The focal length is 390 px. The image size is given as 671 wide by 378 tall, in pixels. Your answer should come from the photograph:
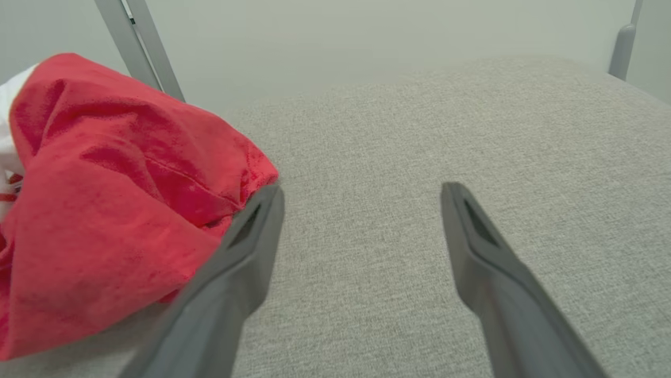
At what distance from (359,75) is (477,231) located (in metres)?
0.71

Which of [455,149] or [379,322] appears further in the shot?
[455,149]

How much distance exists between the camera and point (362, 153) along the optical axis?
0.31m

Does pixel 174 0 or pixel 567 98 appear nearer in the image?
pixel 567 98

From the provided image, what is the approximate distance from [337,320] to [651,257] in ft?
0.56

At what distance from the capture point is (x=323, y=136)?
0.34m

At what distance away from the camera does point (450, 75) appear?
42.4 cm

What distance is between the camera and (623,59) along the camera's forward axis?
0.81 metres

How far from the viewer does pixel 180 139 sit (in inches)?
8.37

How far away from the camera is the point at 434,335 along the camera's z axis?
7.41 inches

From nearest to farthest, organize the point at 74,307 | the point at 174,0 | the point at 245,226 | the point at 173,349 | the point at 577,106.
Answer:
1. the point at 173,349
2. the point at 245,226
3. the point at 74,307
4. the point at 577,106
5. the point at 174,0

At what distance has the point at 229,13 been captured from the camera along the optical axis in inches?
26.31

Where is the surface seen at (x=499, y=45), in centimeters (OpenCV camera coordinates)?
(33.4, -29.1, 77.1)

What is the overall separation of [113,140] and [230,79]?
595mm

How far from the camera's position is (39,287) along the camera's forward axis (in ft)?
0.54

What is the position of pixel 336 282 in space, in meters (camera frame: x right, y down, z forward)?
(0.001, 0.051, 0.217)

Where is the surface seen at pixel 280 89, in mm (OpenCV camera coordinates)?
(-106, -194, 761)

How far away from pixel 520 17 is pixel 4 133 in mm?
826

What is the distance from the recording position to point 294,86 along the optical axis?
76.0cm

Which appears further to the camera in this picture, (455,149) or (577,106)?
(577,106)

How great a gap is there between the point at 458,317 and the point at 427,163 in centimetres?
12.4

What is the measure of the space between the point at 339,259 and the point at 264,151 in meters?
0.14

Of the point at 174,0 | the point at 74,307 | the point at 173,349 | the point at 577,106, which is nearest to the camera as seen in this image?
the point at 173,349
